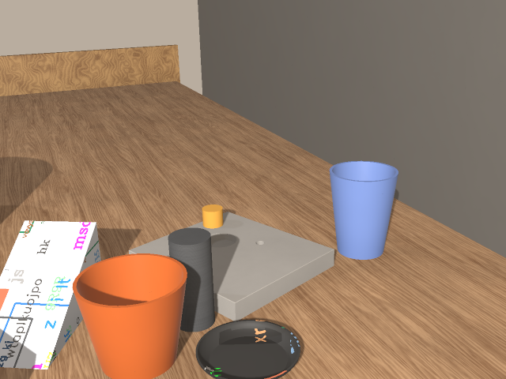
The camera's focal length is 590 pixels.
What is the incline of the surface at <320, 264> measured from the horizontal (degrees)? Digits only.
90
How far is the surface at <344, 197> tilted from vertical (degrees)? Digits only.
7
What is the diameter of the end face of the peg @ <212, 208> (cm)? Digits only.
2.5
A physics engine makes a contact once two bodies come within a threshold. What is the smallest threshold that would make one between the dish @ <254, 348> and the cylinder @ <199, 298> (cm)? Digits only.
2.0
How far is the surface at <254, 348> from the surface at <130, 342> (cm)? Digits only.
11.1
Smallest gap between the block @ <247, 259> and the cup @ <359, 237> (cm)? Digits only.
2.5
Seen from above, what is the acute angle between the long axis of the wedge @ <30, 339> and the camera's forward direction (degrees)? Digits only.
7
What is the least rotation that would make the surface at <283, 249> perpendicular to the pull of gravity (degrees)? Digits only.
0
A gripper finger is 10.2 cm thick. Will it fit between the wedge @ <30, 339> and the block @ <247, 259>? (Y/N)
N.
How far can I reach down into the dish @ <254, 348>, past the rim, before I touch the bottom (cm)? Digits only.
1.0
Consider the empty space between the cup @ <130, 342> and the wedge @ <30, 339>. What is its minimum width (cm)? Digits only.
3.7
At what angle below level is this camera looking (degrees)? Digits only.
20
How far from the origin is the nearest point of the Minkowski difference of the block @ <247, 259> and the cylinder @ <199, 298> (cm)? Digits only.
0.5
